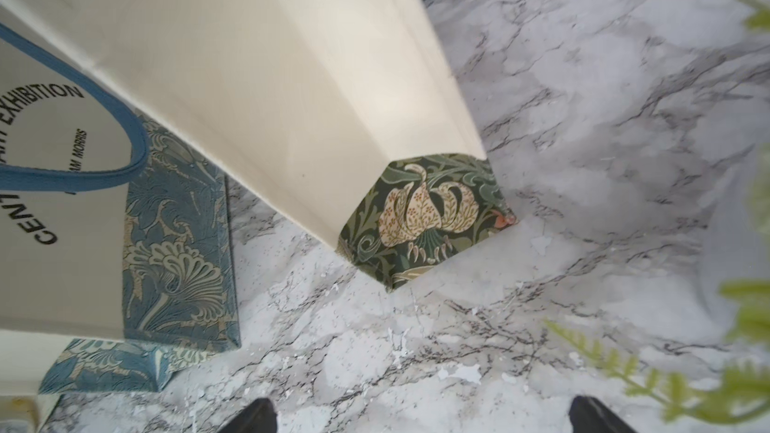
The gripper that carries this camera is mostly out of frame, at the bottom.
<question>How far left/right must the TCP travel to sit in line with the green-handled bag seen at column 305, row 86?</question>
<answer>left: 2.0 inches</answer>
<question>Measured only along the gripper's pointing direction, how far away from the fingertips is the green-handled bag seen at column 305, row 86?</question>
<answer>3.5 inches</answer>
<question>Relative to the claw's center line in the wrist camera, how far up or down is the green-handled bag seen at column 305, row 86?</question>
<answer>up: 3.3 inches</answer>
